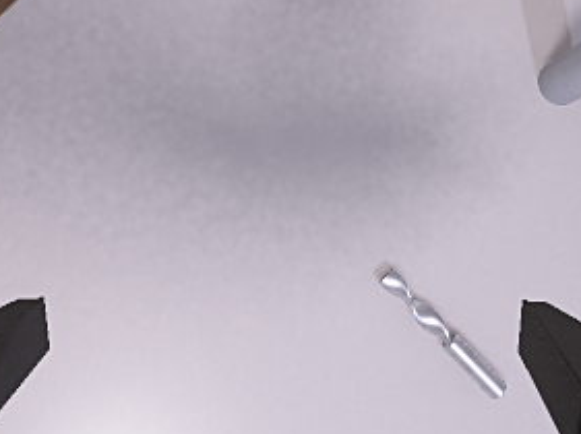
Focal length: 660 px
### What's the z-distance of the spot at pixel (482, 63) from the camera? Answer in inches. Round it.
15in

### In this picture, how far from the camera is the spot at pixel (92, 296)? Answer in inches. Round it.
13in

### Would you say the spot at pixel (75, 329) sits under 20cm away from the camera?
no

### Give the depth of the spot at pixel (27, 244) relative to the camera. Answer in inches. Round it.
13in

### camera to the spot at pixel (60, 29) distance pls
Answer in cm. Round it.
35cm

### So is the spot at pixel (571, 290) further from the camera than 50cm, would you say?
no

